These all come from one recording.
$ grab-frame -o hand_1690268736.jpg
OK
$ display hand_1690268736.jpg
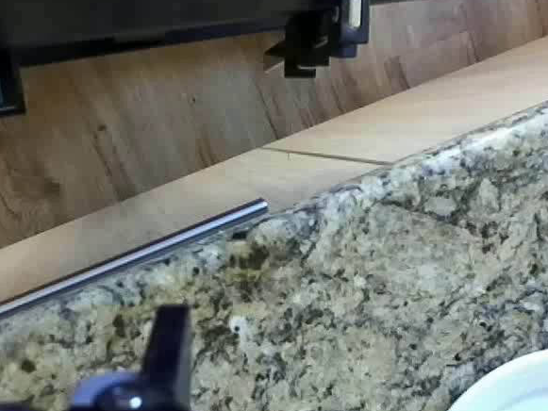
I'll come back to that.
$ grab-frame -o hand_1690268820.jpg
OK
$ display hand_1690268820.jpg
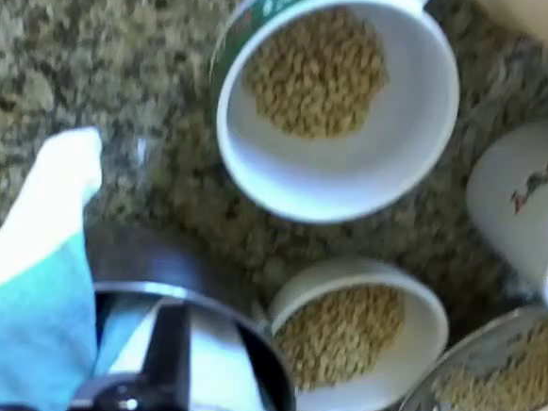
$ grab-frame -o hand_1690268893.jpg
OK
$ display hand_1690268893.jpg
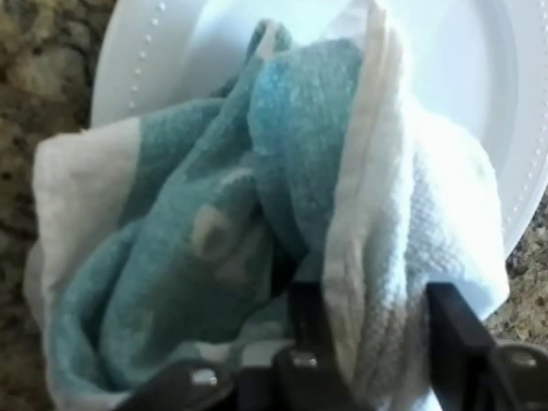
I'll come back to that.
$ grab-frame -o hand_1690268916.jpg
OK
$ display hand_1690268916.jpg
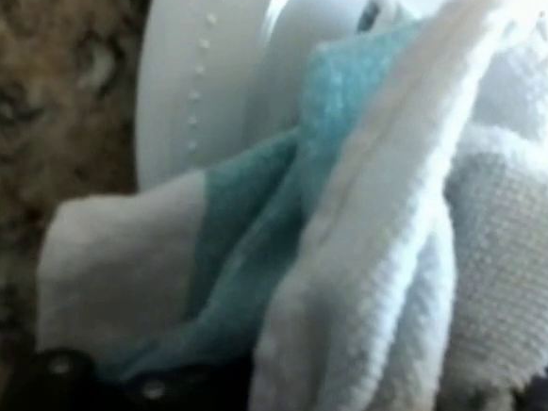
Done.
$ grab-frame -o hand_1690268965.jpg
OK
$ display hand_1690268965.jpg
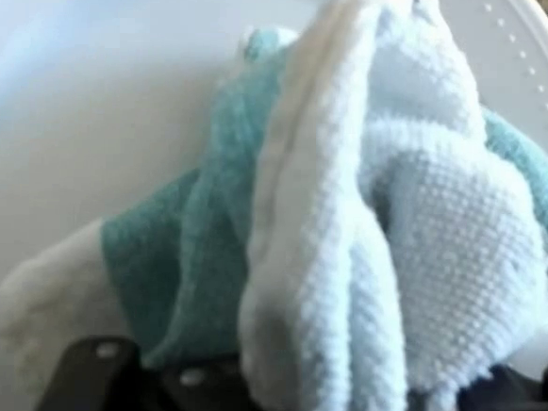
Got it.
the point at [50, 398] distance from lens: 10.6 centimetres
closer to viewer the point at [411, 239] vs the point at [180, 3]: the point at [411, 239]
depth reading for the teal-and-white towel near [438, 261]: 11.5 centimetres
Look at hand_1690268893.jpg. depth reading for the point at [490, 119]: 27.4 centimetres
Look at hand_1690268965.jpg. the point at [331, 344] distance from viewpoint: 10.0 centimetres
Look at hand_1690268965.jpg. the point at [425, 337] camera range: 11.3 centimetres
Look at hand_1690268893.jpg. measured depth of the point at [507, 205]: 28.4 centimetres
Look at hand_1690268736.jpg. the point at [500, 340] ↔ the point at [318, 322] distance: 11.7 centimetres
